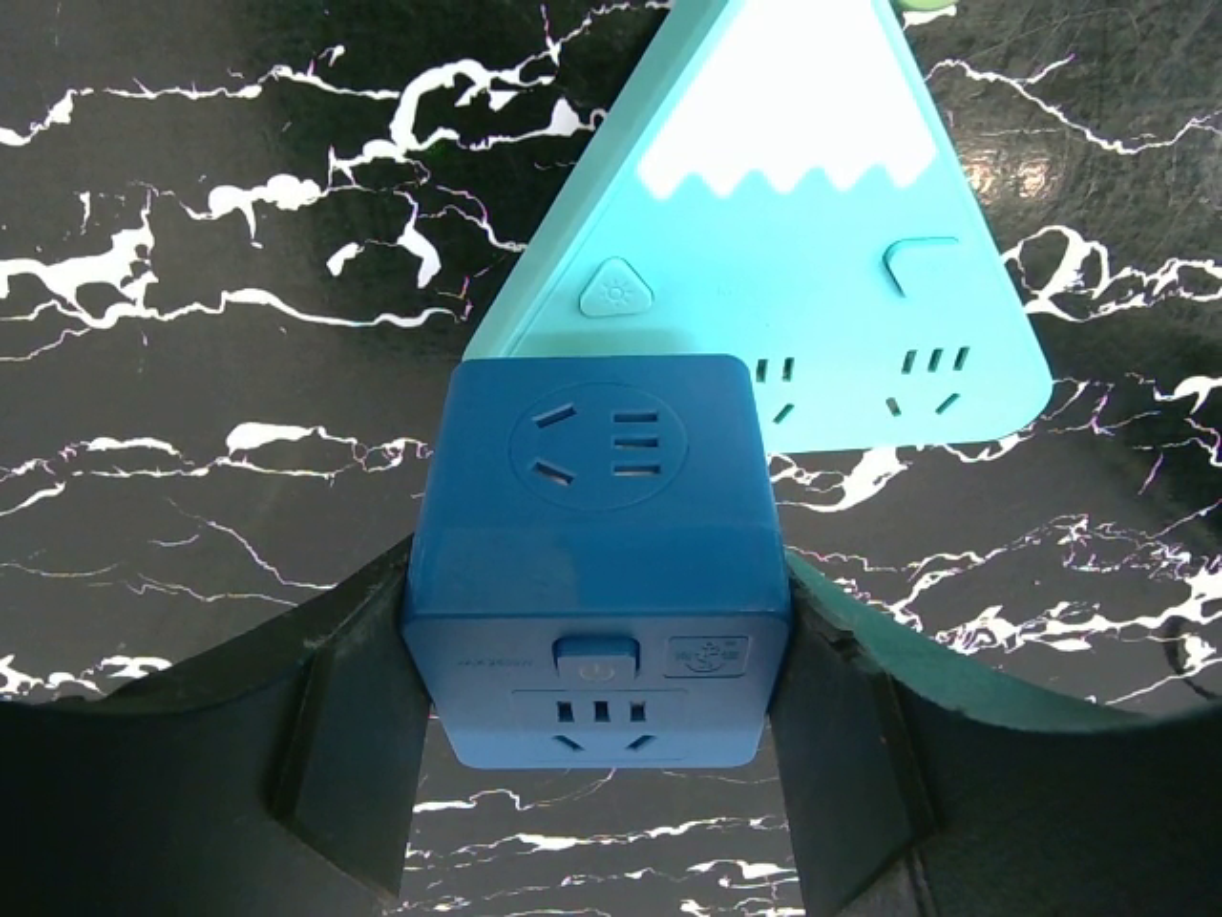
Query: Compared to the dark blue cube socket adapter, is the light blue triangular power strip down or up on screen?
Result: up
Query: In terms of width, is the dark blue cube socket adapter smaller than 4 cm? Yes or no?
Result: no
